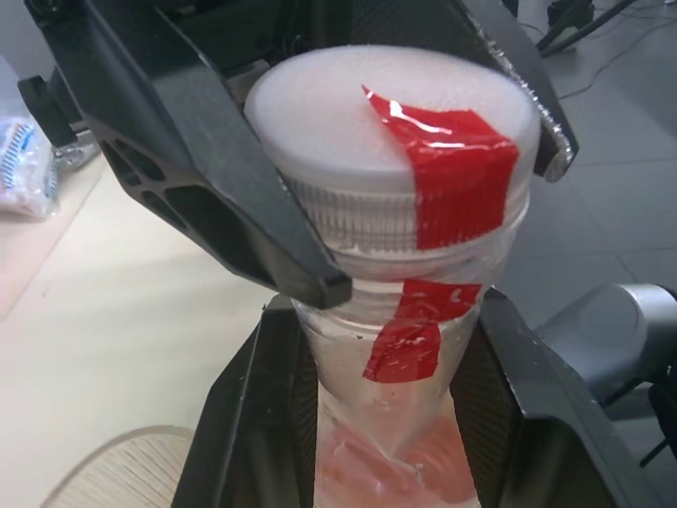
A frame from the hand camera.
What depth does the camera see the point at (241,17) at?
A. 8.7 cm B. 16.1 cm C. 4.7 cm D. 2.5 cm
A
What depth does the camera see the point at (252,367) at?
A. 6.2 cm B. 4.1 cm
A
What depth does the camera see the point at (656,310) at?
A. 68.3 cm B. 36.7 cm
B
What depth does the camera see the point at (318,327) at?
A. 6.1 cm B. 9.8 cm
A
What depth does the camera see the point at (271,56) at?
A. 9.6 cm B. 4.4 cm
A
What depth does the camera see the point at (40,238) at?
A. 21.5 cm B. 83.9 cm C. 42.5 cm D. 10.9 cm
C
